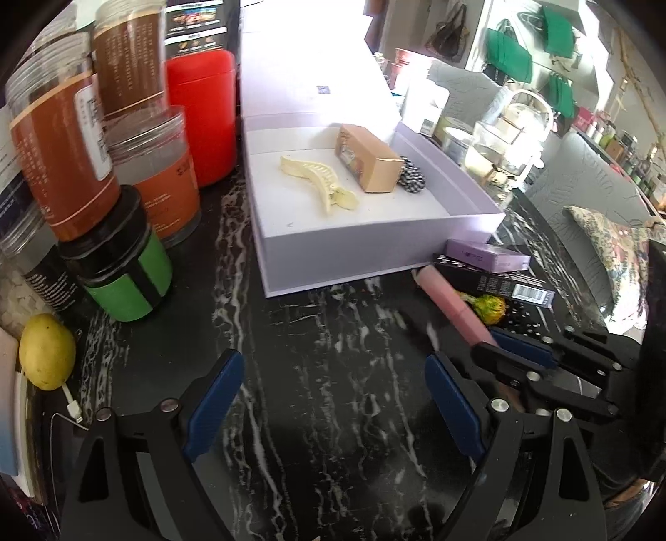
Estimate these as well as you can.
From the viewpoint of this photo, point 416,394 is 15.3 cm away.
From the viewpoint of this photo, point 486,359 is 13.7 cm away.
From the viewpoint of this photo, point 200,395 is 7.3 cm away.
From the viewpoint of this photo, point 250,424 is 12.9 cm away.
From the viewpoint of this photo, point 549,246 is 29.3 cm away.
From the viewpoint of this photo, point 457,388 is 7.9 cm away.
